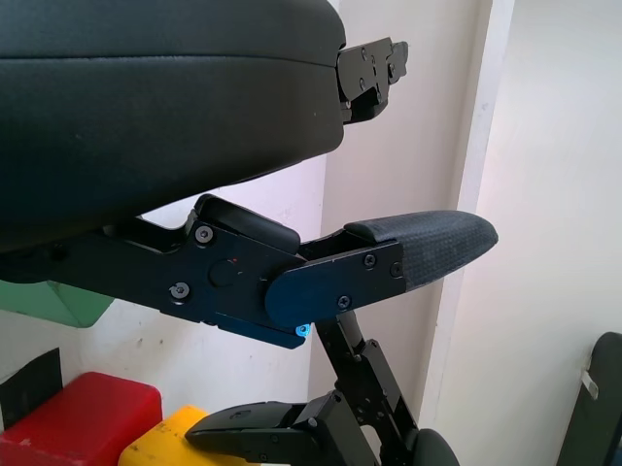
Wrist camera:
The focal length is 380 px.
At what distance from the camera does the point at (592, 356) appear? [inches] It's about 33.6 in away.
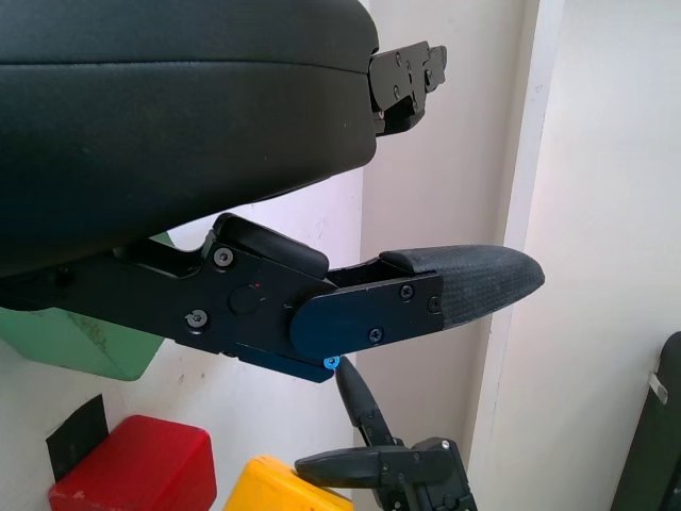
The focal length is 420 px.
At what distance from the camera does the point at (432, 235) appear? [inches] It's about 31.2 in away.
